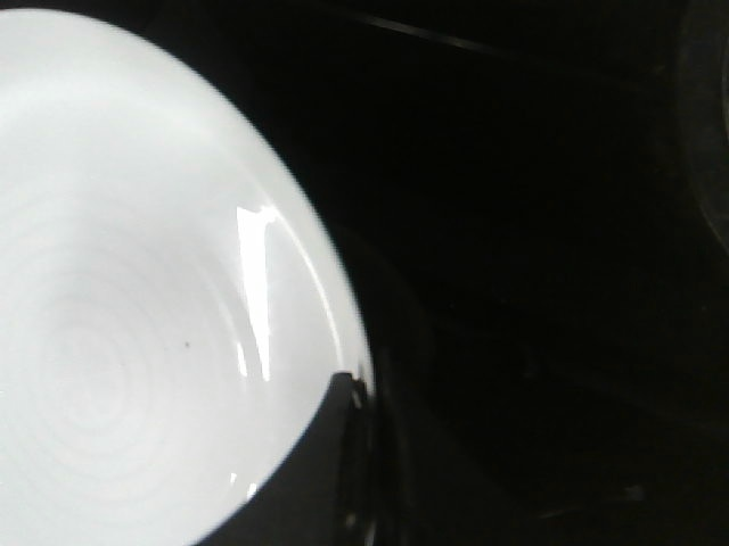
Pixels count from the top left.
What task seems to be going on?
The gripper seems to be picking up or placing a white dish by its rim.
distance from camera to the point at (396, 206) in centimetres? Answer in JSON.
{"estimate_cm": 19.4}
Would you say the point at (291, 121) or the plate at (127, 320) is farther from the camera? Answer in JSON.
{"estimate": "point at (291, 121)"}
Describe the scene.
A shiny white round dish, cut off by the left edge of the photo, sits against a very dark background. Dark gripper-like parts are at its rim near the bottom center. Part of a dark, curved object shows at the right edge, too dim to identify.
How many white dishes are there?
Just one
